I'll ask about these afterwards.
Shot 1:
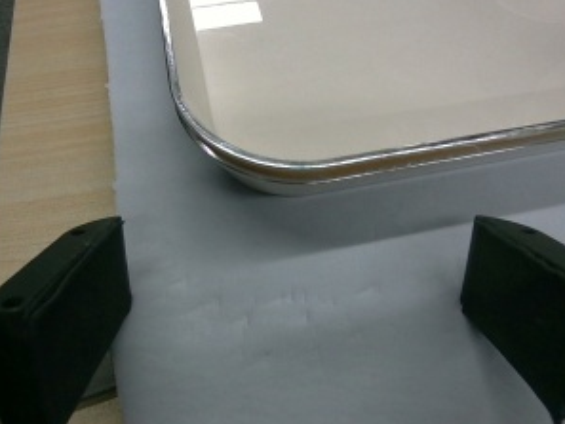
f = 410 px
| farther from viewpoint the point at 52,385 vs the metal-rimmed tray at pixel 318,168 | The metal-rimmed tray at pixel 318,168. |
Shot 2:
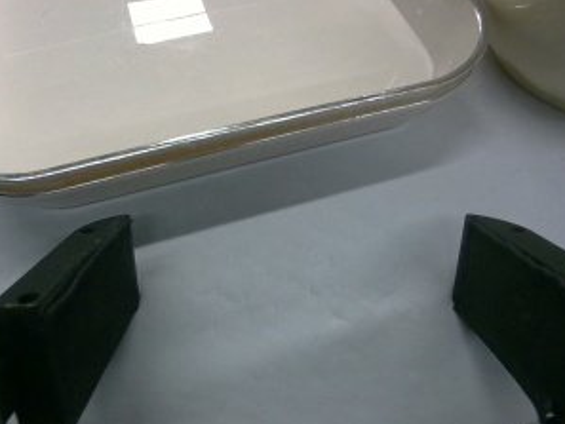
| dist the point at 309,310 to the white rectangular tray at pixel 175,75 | 8 cm. |
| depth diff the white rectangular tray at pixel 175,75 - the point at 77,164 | 4 cm. |
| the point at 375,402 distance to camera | 9 cm. |
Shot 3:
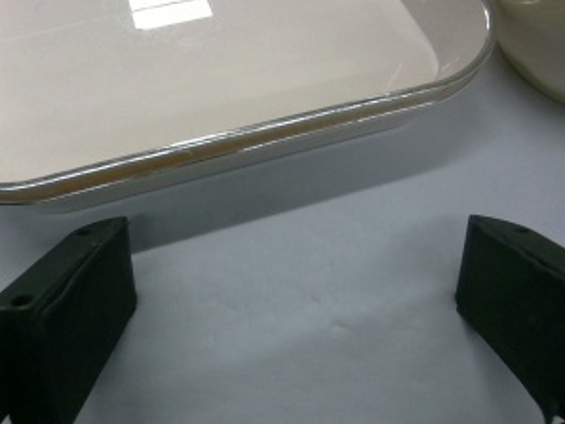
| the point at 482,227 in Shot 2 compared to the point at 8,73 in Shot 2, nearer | The point at 482,227 in Shot 2. |
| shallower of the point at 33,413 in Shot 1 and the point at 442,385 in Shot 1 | The point at 33,413 in Shot 1. |
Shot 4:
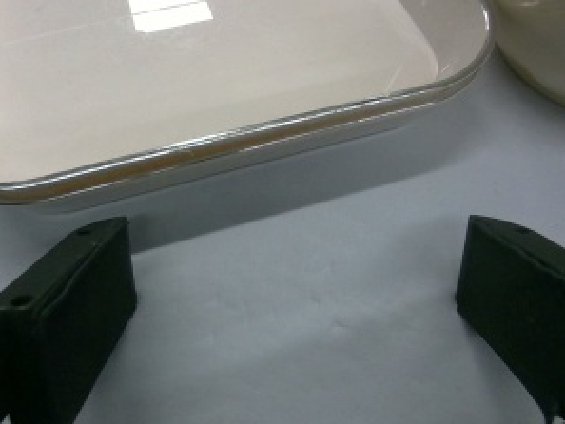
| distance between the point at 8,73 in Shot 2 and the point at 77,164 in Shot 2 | 7 cm. |
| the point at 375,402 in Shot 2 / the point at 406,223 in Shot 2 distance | 5 cm. |
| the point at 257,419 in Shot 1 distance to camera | 9 cm. |
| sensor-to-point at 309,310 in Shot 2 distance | 10 cm. |
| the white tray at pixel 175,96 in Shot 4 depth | 14 cm. |
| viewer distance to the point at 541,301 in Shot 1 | 7 cm. |
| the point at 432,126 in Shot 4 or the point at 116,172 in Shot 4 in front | The point at 116,172 in Shot 4. |
